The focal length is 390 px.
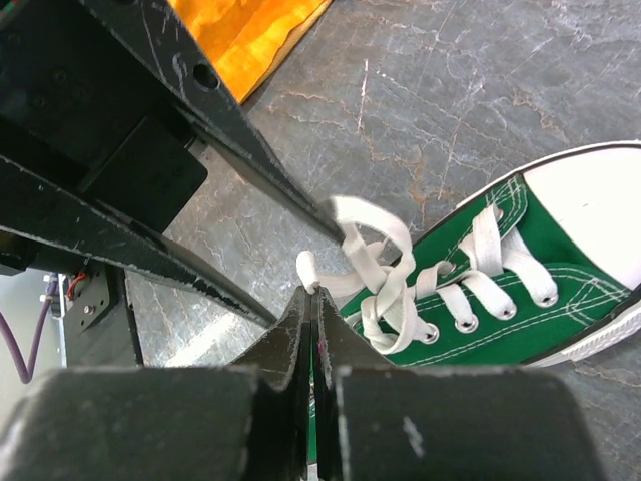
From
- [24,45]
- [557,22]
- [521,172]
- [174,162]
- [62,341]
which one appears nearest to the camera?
[24,45]

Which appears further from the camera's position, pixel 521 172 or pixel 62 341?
pixel 62 341

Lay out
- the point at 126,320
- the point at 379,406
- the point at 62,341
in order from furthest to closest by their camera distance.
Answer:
the point at 62,341, the point at 126,320, the point at 379,406

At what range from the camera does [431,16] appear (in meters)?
0.292

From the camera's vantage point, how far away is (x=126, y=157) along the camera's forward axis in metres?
0.155

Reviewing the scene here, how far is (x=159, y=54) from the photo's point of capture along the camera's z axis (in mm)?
124

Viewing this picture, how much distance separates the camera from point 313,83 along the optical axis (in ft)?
1.130

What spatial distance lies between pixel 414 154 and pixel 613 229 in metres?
0.135

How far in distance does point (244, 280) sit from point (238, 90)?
7.33 inches

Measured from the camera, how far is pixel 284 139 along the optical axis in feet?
1.137

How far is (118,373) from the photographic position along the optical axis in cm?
3.4

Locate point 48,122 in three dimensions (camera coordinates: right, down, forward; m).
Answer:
(-0.088, -0.039, 0.126)

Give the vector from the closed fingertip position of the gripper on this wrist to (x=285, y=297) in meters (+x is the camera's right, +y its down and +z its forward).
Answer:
(-0.023, 0.022, 0.150)

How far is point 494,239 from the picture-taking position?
6.81 inches

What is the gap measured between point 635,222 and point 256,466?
0.593 ft

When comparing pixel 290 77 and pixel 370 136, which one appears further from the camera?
pixel 290 77

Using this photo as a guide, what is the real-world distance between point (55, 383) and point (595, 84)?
27.3 centimetres

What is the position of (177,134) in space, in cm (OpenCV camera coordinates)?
(-6.4, -4.8, 17.7)

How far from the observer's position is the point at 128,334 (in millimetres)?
398

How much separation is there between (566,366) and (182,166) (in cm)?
20.8

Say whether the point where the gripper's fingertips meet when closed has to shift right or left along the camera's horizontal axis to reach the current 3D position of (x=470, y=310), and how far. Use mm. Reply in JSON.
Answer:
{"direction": "right", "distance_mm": 68}

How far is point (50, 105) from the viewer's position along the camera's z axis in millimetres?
124

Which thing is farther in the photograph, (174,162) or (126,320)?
(126,320)

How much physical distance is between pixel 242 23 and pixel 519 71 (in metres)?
0.253

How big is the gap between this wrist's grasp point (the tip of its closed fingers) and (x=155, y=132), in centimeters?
9.2

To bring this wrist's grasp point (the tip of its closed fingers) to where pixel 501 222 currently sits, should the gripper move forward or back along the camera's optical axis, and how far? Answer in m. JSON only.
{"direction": "forward", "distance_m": 0.035}

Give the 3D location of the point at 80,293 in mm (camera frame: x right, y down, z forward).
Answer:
(-283, 62, 461)
